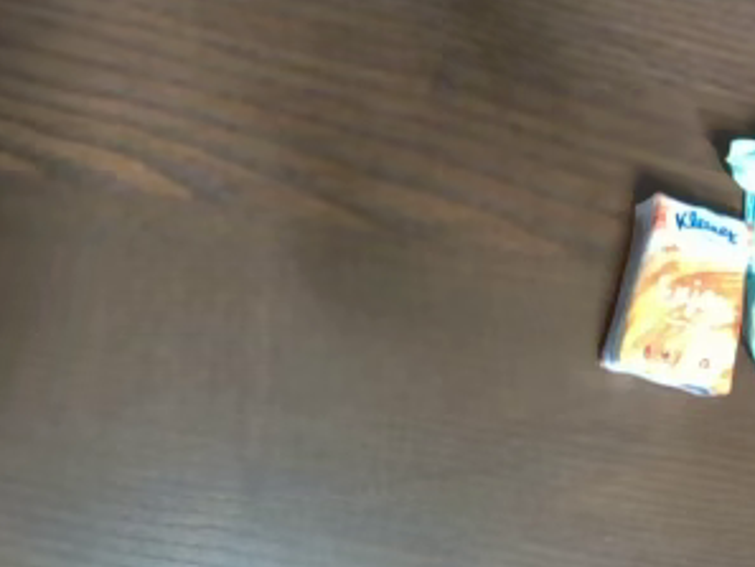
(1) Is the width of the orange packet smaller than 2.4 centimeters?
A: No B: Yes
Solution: A
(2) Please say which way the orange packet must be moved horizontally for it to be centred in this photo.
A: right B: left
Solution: B
